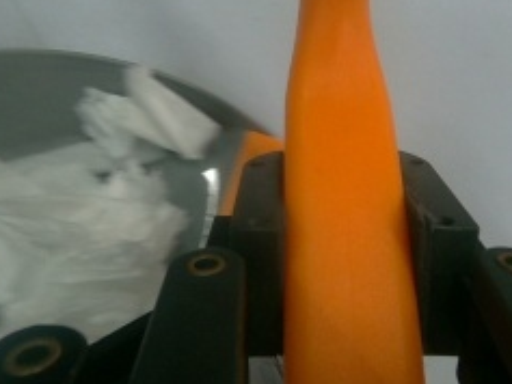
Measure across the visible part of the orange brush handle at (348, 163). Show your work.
Real size ≈ 2.2 cm
Edge pixels: (286, 163), (398, 163)
Size in pixels = 398 - 286 = 112 px
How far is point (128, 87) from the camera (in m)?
0.180
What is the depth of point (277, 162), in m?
0.108
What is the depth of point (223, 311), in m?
0.061
